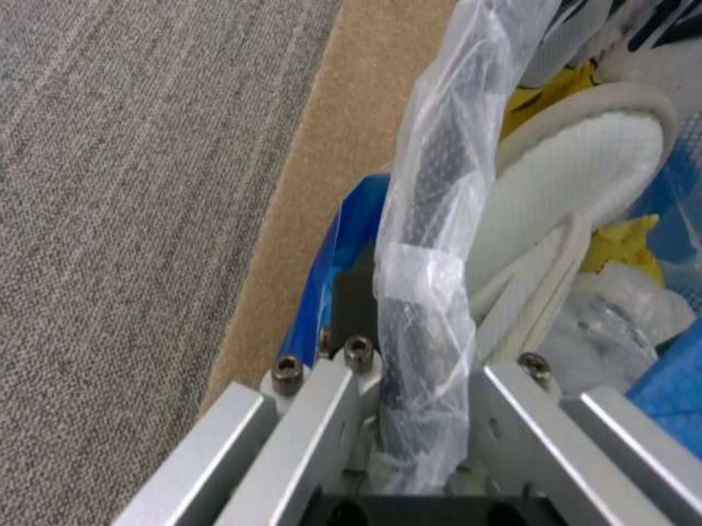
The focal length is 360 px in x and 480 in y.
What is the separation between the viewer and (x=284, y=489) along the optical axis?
0.204 feet

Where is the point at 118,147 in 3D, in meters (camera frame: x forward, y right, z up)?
(0.386, -0.251, 0.097)

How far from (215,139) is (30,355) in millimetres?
237

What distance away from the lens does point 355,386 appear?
91 mm

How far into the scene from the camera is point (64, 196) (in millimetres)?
360

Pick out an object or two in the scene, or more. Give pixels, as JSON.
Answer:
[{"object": "white slipper", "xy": [586, 168]}]

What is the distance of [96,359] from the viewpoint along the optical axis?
1.084 ft

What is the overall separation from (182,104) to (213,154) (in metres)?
0.060

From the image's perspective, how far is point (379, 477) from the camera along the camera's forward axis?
99 millimetres

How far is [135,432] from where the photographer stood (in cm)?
32.4

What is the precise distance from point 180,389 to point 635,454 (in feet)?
1.171

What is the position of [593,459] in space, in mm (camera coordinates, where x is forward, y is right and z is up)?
(66, 46, -27)

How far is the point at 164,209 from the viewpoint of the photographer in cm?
38.2

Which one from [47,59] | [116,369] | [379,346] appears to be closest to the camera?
[379,346]

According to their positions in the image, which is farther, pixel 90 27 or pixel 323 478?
pixel 90 27

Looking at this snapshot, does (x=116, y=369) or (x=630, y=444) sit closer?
(x=630, y=444)

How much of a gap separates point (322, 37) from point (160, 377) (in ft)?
1.251

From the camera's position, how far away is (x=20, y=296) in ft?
1.077
